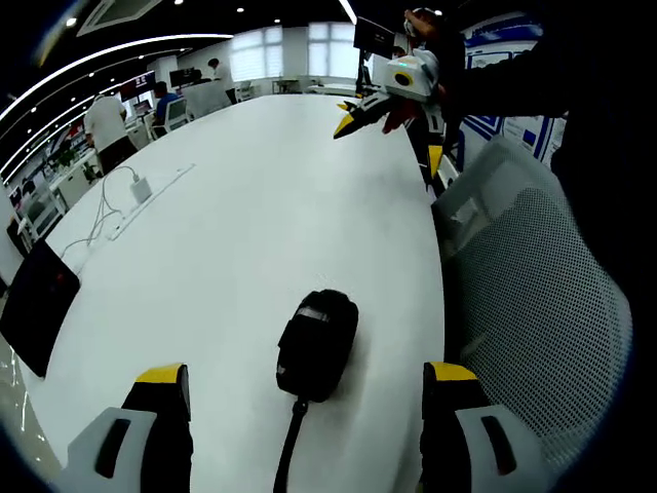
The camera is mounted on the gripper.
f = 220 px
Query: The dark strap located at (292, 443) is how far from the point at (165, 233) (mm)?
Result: 354 mm or so.
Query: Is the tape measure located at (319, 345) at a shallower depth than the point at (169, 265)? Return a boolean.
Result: true
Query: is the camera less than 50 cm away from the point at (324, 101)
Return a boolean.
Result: false
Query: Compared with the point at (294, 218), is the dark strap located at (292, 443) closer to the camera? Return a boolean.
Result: true
